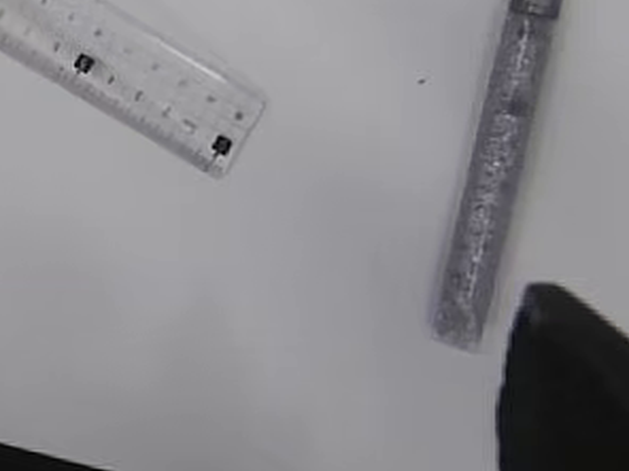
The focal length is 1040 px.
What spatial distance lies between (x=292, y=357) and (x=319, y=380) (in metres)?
0.011

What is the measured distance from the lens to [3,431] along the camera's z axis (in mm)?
343

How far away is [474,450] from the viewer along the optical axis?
0.323 meters

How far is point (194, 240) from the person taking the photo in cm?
32.4

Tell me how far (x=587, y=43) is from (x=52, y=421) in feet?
0.663

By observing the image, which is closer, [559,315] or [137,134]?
[559,315]

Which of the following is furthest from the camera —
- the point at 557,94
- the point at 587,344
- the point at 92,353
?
the point at 92,353

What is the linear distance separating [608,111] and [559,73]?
1.7cm

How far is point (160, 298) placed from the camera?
0.329 metres

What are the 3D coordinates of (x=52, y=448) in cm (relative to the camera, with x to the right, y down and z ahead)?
(-8.4, 6.8, 34.2)

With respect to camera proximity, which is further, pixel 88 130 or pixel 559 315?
pixel 88 130

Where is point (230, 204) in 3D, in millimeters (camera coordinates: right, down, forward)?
(-26, -9, 321)

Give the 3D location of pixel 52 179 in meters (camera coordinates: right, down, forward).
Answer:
(-0.083, -0.017, 0.327)

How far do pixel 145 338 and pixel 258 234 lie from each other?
0.050m

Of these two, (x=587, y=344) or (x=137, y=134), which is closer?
(x=587, y=344)

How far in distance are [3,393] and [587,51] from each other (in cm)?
21.0

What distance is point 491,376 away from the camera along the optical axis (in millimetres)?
319

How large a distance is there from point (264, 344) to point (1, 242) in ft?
0.298

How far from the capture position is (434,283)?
0.316 meters

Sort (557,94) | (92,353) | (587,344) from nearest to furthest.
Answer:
(587,344) → (557,94) → (92,353)

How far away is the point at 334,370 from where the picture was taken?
325 mm

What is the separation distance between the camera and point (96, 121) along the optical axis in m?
0.322

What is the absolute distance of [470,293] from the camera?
0.304 meters
